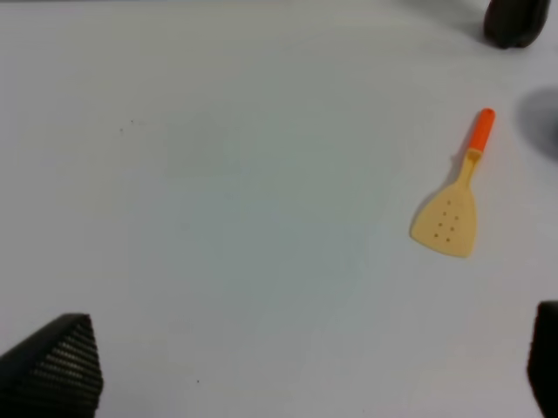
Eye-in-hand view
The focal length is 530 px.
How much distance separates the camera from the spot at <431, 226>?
39.3 centimetres.
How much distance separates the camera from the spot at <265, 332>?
34.5 centimetres.
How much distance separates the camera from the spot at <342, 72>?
52.1 centimetres.
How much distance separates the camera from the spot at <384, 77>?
51.3 centimetres.
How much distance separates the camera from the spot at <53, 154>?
46.4 centimetres.
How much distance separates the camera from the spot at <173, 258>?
38.6 centimetres.
